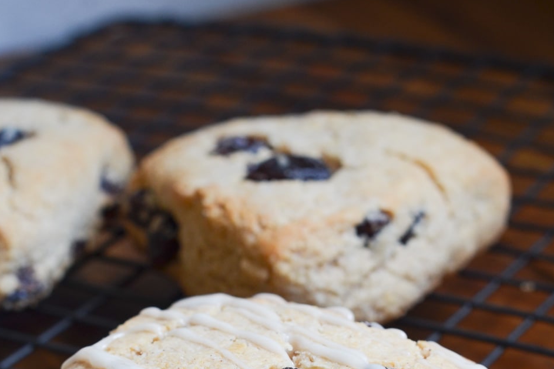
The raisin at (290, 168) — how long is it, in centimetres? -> I make the raisin at (290, 168) about 1.9 cm.
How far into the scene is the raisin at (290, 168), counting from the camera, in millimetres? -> The depth is 329 mm.
